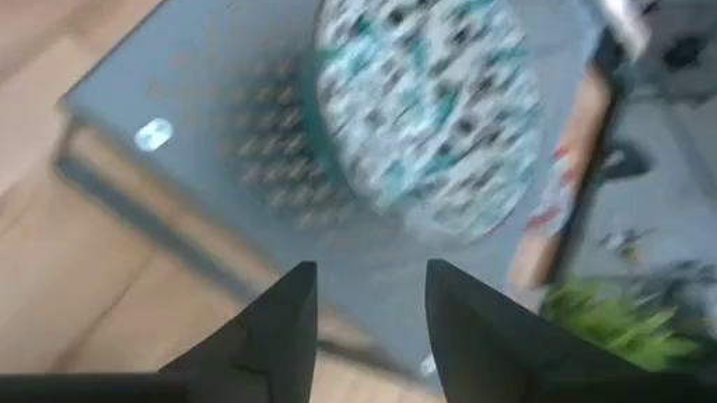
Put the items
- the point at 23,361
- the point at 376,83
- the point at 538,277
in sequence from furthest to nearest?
the point at 538,277, the point at 23,361, the point at 376,83

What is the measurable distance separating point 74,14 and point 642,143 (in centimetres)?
309.1

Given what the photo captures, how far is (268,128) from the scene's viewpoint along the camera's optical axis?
0.20 m

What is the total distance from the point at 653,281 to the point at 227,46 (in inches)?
120.67

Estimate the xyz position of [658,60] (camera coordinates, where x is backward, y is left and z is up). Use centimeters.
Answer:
(-240.9, -153.9, 72.3)

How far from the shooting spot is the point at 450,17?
0.19m

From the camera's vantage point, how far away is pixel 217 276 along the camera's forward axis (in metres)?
0.33

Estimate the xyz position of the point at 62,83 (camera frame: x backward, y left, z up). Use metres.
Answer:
(-0.276, 0.187, 0.075)

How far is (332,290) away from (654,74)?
2.81 m

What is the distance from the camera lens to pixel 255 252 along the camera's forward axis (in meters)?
0.19

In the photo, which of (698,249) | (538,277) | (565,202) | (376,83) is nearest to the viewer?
(376,83)

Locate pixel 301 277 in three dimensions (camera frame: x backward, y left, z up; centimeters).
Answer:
(-9.2, 1.2, -1.5)

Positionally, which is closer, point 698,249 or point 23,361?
point 23,361

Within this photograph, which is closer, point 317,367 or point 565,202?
point 317,367

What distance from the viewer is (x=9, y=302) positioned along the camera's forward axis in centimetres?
25.1

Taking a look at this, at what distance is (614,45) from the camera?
70.2 cm

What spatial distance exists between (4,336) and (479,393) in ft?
0.94

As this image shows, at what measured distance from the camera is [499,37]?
202mm

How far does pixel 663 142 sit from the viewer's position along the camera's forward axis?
2934mm

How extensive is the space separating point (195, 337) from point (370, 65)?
0.23 metres

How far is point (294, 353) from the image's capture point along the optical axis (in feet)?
0.23

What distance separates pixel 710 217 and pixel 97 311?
4021 mm

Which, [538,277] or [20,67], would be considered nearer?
[20,67]
